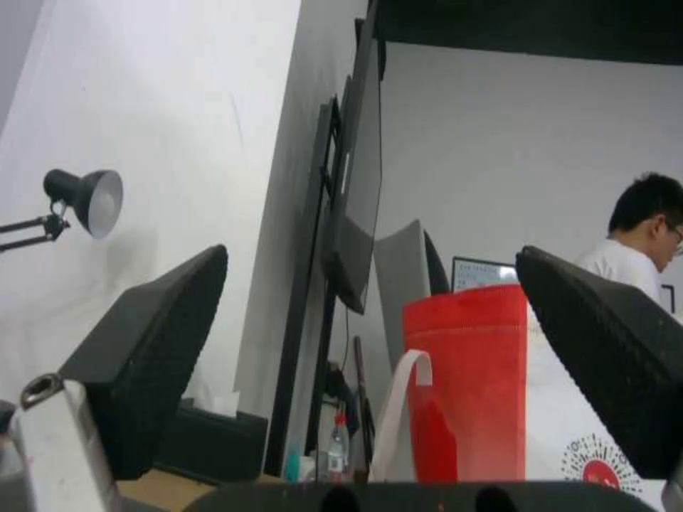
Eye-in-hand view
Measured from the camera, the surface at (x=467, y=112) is 323cm away.
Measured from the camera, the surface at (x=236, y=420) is 73cm away.
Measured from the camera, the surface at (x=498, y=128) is 315cm away.
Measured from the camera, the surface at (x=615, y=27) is 307cm away.
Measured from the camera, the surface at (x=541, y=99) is 317cm away.
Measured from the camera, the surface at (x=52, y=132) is 106cm away.
